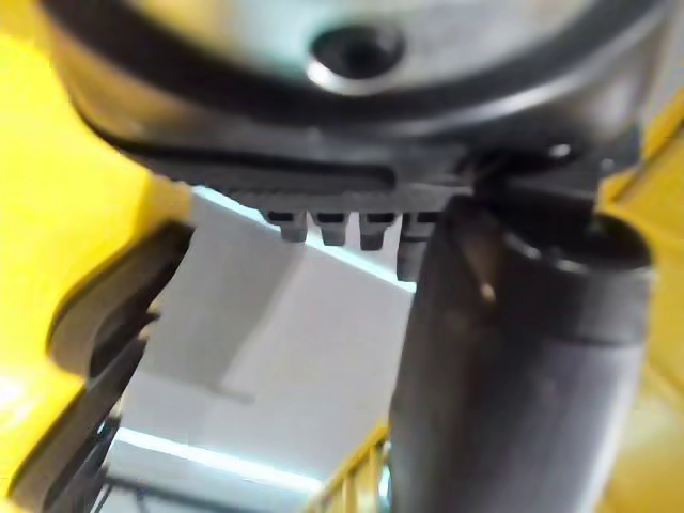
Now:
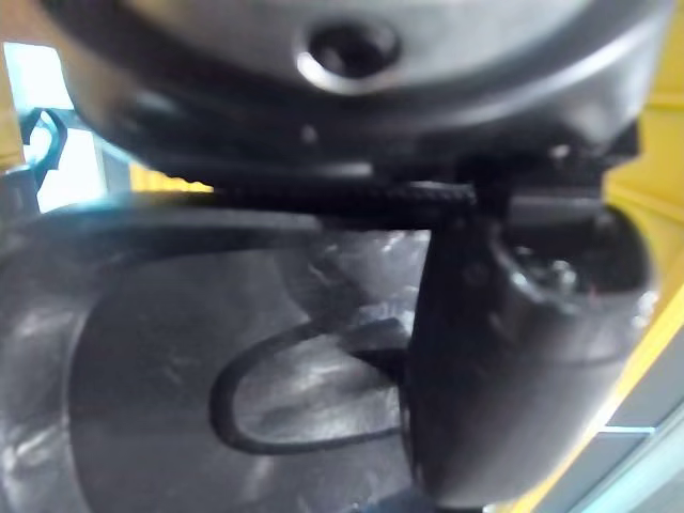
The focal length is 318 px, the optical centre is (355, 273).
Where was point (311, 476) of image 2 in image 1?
out of view
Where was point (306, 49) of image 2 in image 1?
moved
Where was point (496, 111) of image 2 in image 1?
moved
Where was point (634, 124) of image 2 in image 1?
on the gripper
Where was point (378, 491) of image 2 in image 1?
out of view
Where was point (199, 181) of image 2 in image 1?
on the gripper
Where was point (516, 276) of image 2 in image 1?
moved
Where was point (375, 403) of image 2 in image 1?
out of view
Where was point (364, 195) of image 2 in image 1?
moved
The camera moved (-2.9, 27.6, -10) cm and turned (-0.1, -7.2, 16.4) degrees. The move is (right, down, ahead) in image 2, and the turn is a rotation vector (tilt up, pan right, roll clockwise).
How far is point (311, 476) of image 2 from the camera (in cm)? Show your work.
Same point in image 1: out of view, so can't triangulate
Depth by eye: about 9.4 cm
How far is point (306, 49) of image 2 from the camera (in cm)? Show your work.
Same point in image 1: it moved, so can't triangulate
Depth by eye: about 4.3 cm
